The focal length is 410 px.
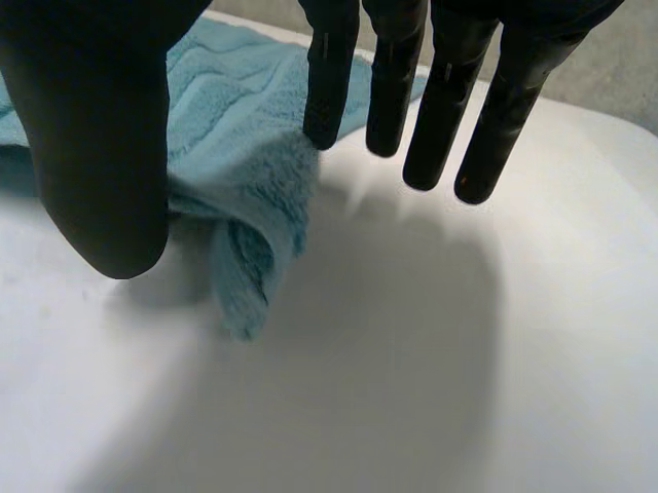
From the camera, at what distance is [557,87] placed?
1.881 ft

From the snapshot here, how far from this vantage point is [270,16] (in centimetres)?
62.5

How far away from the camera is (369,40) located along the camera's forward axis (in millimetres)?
607

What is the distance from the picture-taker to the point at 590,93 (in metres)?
0.567

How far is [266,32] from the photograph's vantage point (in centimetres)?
59.4

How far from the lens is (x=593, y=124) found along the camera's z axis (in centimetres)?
51.6

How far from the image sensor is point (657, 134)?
569mm
